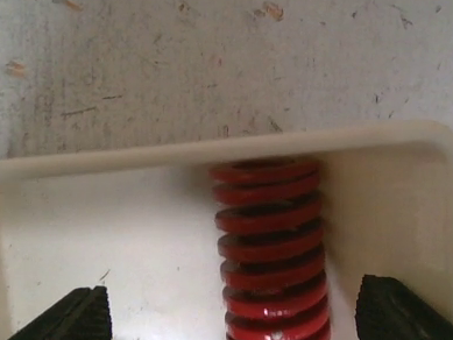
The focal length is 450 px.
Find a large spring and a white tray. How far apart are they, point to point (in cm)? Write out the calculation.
Large spring: at (270, 248), depth ≈ 10.9 cm
White tray: at (90, 205), depth ≈ 13.2 cm
Difference in the image plane ≈ 5.1 cm
Depth difference = 13.2 - 10.9 = 2.3 cm
Straight-line distance = sqrt(difference in the image plane^2 + depth difference^2) = sqrt(5.1^2 + 2.3^2) = 5.6 cm
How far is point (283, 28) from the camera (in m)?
0.135
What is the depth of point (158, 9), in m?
0.130
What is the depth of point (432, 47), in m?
0.142
